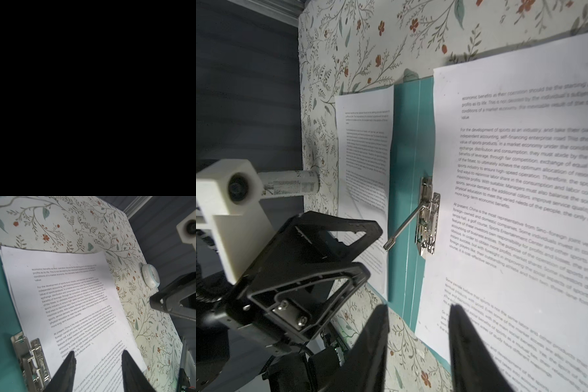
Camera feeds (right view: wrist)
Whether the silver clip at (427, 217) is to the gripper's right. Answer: Yes.
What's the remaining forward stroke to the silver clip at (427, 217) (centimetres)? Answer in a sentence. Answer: In the gripper's forward direction, the gap from the tips to the silver clip at (427, 217) measures 15.7 cm.
